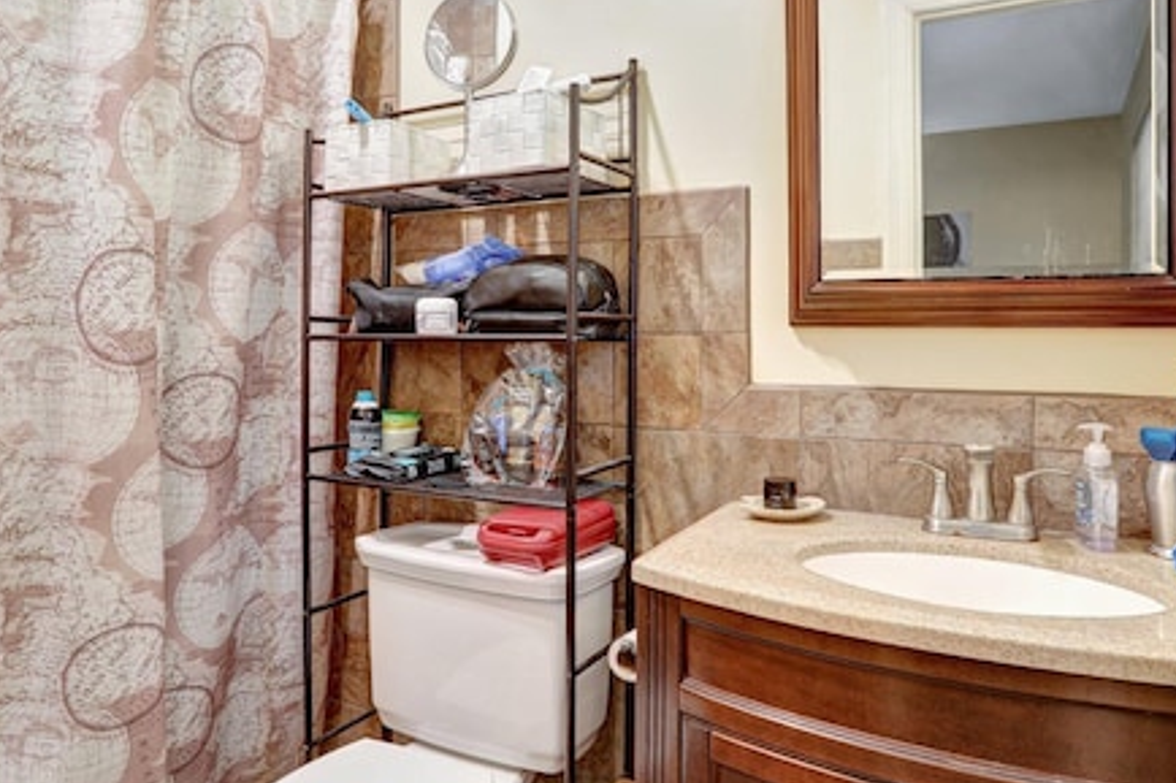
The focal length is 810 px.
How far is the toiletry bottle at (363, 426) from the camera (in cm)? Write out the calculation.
Edges: (363, 388), (363, 459)
Physical span ≈ 14.4 cm
Apparent span = 459 - 388 = 71 px
Distance = focal length × physical span / apparent span = 810 × 14.4 / 71 = 164.3 cm
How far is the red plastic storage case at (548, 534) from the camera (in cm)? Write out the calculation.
Edges: (476, 543), (618, 529)
Physical span ≈ 24.6 cm
Apparent span = √((618 - 476)² + (543 - 529)²) = 143 px
Distance = focal length × physical span / apparent span = 810 × 24.6 / 143 = 139.3 cm
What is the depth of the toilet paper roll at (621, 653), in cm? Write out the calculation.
Edges: (630, 629), (629, 684)
Physical span ≈ 9.3 cm
Apparent span = √((630 - 629)² + (684 - 629)²) = 55 px
Distance = focal length × physical span / apparent span = 810 × 9.3 / 55 = 137.0 cm
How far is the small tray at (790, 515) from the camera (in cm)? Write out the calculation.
Edges: (741, 508), (826, 508)
Physical span ≈ 13.6 cm
Apparent span = 826 - 741 = 85 px
Distance = focal length × physical span / apparent span = 810 × 13.6 / 85 = 129.6 cm
